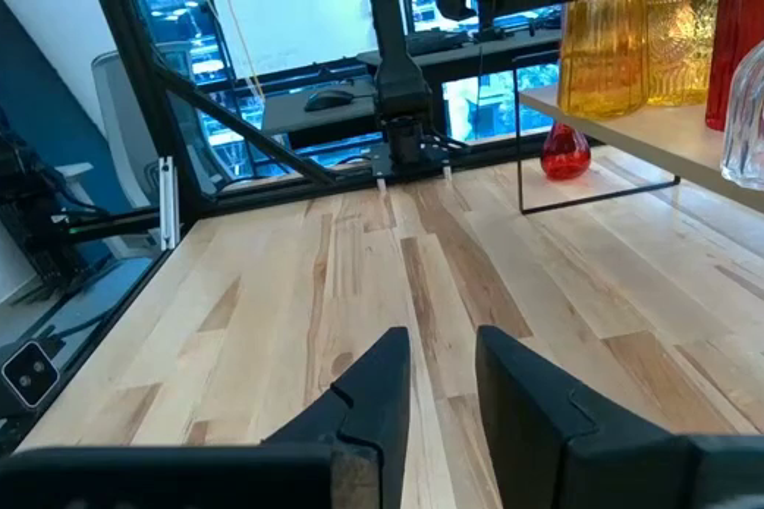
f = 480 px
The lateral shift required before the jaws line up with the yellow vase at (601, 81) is 140 millimeters to the right.
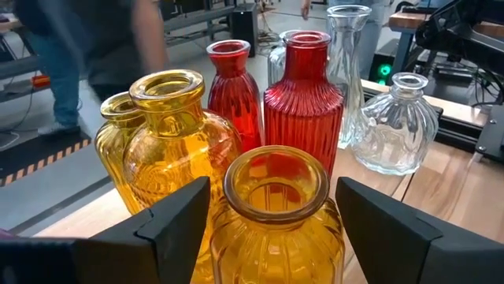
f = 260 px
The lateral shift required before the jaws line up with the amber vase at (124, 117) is 93 millimeters to the left.
